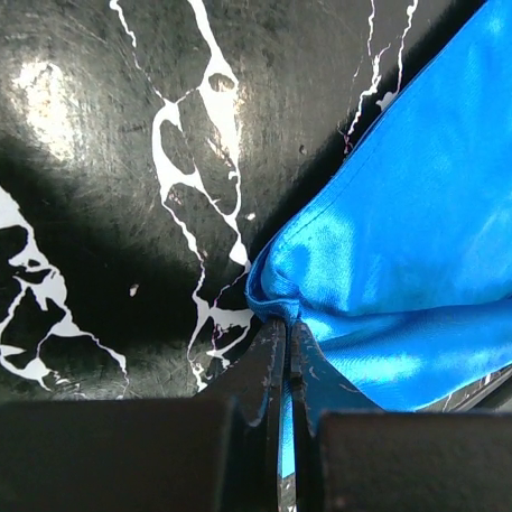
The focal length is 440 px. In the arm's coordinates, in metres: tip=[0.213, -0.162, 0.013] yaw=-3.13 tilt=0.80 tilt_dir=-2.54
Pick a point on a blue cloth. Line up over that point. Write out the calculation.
Blue cloth: pixel (422, 266)
Where the gripper would land: (281, 323)
Offset right in the image: about 0.081 m
Offset up in the image: about 0.000 m
Image right, in the arm's axes = (cos(yaw), sin(yaw)) = (cos(-3.13), sin(-3.13)) = (-1.000, -0.012)
Image up, in the arm's axes = (-sin(yaw), cos(yaw)) = (0.012, -1.000)
Move = offset right * image right + offset up * image up = 0.081 * (-1.000, -0.012) + 0.000 * (0.012, -1.000) = (-0.081, -0.001) m
Goal = tip + move = (0.213, -0.162) + (-0.081, -0.001) = (0.132, -0.163) m
Length of the move = sqrt((-0.081)^2 + (-0.001)^2) = 0.081 m
Lined up before moving (within 0.02 m)? 0.081 >= 0.02, so no
